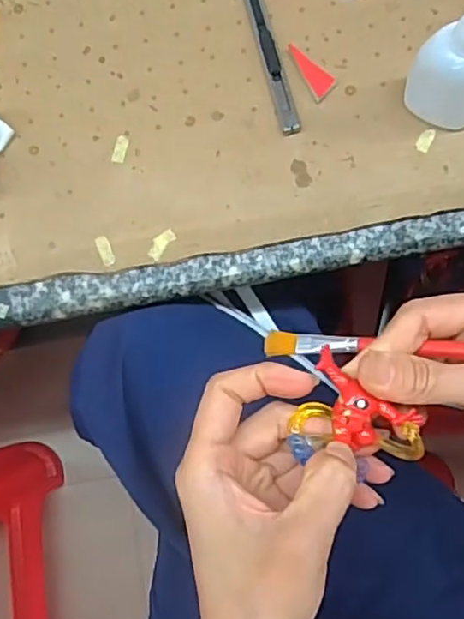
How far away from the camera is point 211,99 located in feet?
1.27

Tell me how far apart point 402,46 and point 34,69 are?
23.8 centimetres

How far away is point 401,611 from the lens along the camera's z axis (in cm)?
40.7

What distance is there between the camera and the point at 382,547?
40.7cm

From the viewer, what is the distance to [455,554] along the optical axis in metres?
0.42

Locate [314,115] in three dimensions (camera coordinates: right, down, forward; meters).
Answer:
(0.052, -0.120, 0.378)

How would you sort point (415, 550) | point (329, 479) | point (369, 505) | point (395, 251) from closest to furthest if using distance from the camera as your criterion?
point (329, 479)
point (369, 505)
point (395, 251)
point (415, 550)

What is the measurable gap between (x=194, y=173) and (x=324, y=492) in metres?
0.23

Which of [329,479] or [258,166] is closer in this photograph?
[329,479]

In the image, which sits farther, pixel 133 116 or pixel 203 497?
pixel 133 116

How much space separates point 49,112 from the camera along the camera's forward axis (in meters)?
0.40

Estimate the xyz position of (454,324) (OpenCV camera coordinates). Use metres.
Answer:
(0.098, 0.007, 0.265)

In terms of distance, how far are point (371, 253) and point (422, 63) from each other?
0.11 m

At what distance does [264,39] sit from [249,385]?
0.23 m

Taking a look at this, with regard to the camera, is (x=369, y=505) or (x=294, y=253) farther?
(x=294, y=253)

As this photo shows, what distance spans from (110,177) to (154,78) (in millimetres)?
71

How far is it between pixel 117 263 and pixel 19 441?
896 millimetres

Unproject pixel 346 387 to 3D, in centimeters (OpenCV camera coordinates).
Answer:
(5.0, 3.4, 26.2)

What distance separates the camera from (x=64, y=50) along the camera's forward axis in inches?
15.96

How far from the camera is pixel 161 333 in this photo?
0.41 metres

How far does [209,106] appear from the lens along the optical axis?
0.39 meters

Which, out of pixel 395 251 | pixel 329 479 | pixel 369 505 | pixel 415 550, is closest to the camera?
pixel 329 479

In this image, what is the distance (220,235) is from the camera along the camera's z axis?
1.232ft
